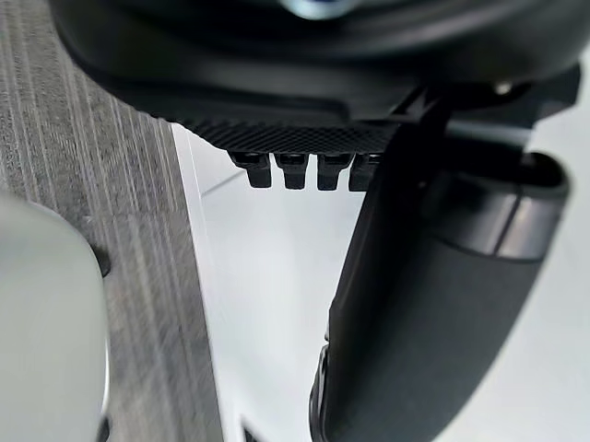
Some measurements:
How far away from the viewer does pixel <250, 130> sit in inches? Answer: 2.8 in
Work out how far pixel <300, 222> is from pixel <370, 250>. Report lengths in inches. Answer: 9.3 in
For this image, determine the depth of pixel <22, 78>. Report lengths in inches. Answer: 17.4 in
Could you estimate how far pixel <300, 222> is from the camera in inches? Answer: 11.0 in
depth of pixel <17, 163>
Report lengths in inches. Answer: 17.2 in
